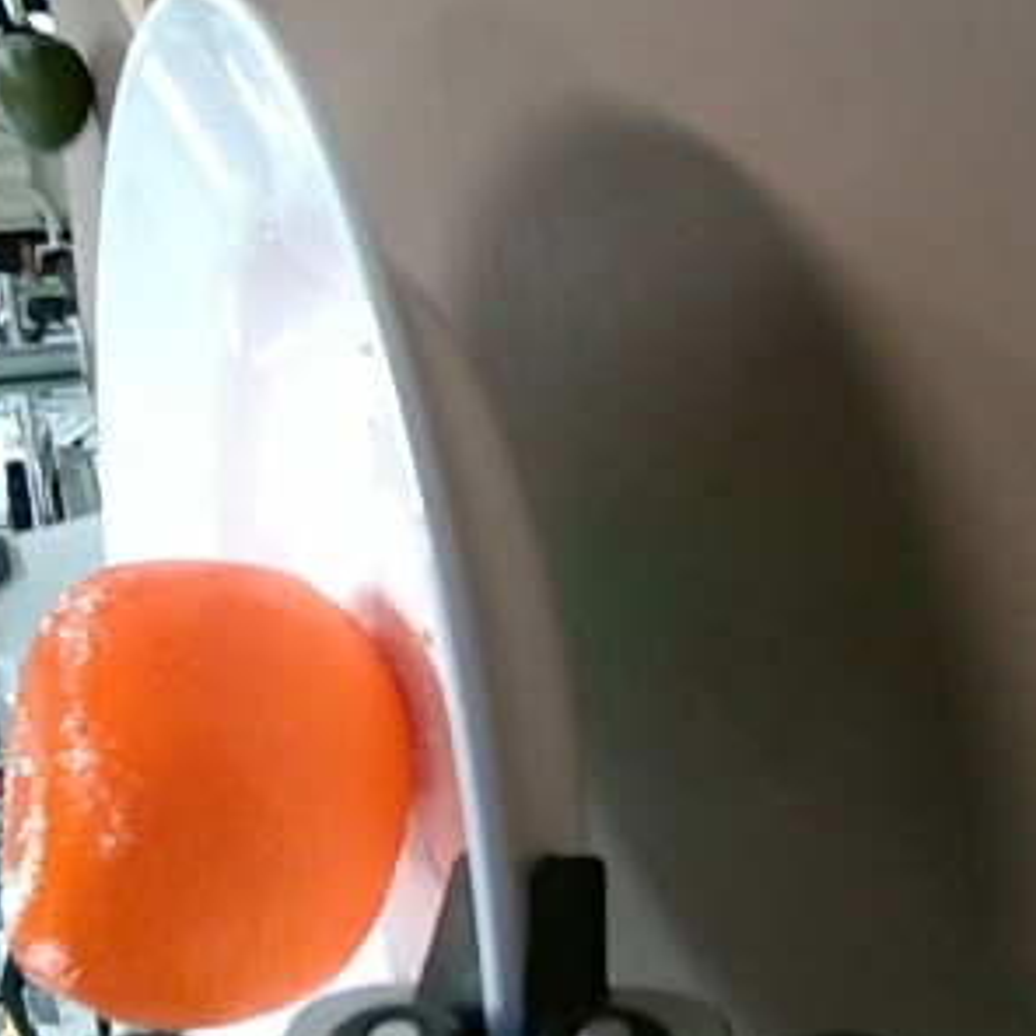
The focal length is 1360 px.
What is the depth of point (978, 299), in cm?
14.0
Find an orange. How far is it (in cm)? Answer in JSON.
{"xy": [211, 722], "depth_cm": 21.0}
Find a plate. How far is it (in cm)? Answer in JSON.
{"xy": [295, 421], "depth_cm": 26.2}
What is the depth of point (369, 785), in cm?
22.1
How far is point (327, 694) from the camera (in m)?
0.222
